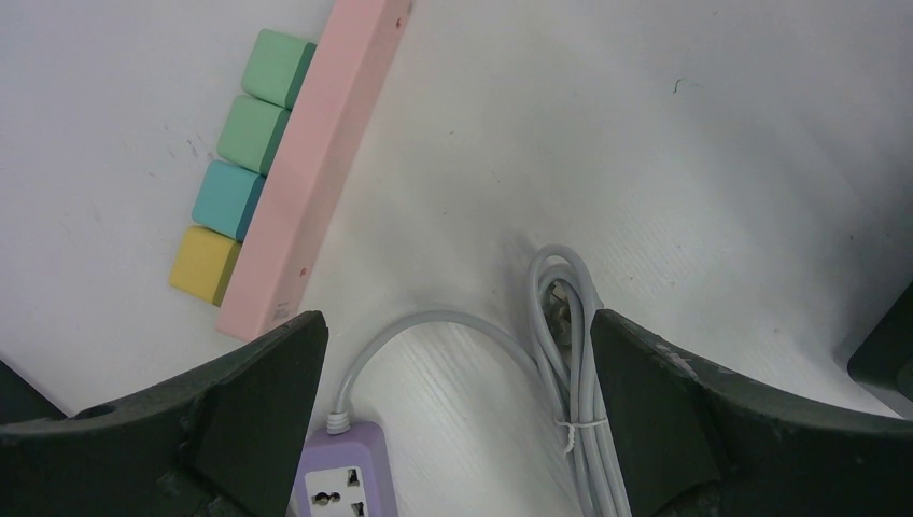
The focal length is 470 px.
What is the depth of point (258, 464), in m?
0.100
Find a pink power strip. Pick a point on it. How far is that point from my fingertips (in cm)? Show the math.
Where the fingertips would meet: at (457, 318), depth ≈ 14.9 cm
Pink power strip: at (363, 32), depth ≈ 24.9 cm
Ahead = object depth − fingertip depth = 24.9 − 14.9 = 10.0 cm
Right of the fingertips ≈ -5.2 cm
Down from the fingertips ≈ -14.1 cm
Total distance = √(ahead² + right² + down²) = √(10.0² + (-5.2)² + (-14.1)²) = 18.1 cm
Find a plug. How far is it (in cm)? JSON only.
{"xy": [343, 479], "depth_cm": 26.6}
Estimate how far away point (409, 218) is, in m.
0.292
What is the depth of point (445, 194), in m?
0.291
